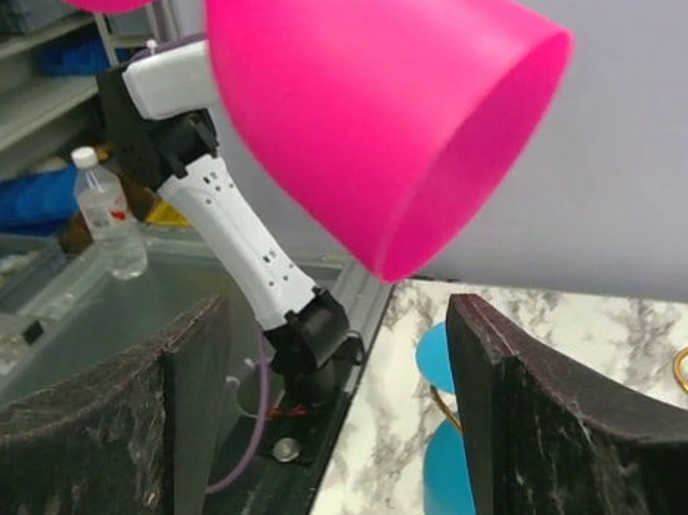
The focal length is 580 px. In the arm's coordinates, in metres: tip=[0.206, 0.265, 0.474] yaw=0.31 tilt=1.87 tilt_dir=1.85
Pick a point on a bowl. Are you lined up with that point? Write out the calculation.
Bowl: pixel (363, 108)
Where the gripper would land if lowered vertically: below the picture
Error right in the picture ≈ 0.011 m
Error up in the picture ≈ 0.010 m
Picture right, in the arm's axes = (cos(yaw), sin(yaw)) = (cos(0.31), sin(0.31)) = (0.952, 0.305)
Picture up, in the arm's axes = (-sin(yaw), cos(yaw)) = (-0.305, 0.952)
Move = error right × picture right + error up × picture up = 0.011 × (0.952, 0.305) + 0.010 × (-0.305, 0.952) = (0.007, 0.013) m
Goal = tip + move = (0.206, 0.265) + (0.007, 0.013) = (0.213, 0.278) m
Length of the move = √(0.007² + 0.013²) = 0.015 m
Lined up (within 0.02 m)? 0.015 < 0.02, so yes
